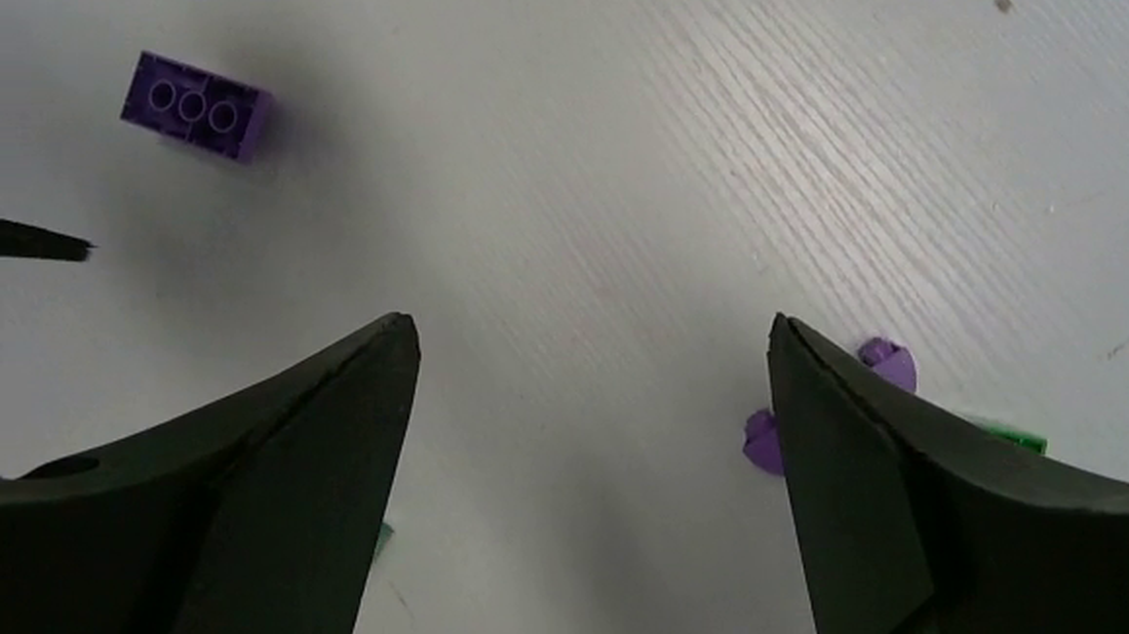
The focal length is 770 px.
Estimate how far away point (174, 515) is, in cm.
7.0
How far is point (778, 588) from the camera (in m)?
0.279
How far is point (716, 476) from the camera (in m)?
0.286
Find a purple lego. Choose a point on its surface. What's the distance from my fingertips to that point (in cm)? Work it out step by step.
Where the fingertips would meet: pixel (592, 332), depth ≈ 14.9 cm
Purple lego: pixel (180, 100), depth ≈ 31.8 cm
Ahead = object depth - fingertip depth = 31.8 - 14.9 = 16.9 cm
Right of the fingertips ≈ -18.0 cm
Down from the fingertips ≈ -7.8 cm
Total distance = sqrt(ahead^2 + right^2 + down^2) = sqrt(16.9^2 + (-18.0)^2 + (-7.8)^2) = 25.9 cm
